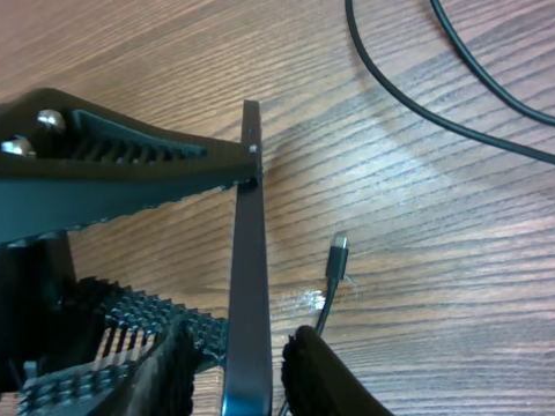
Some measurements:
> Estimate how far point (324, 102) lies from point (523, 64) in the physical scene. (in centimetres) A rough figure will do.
12 centimetres
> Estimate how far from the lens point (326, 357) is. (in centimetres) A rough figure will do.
8 centimetres
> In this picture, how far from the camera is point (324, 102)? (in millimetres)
258 millimetres
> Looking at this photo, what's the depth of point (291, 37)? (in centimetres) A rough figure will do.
27 centimetres
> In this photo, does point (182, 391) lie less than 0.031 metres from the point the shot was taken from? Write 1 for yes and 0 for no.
0
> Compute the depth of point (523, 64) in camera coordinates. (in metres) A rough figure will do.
0.23 metres
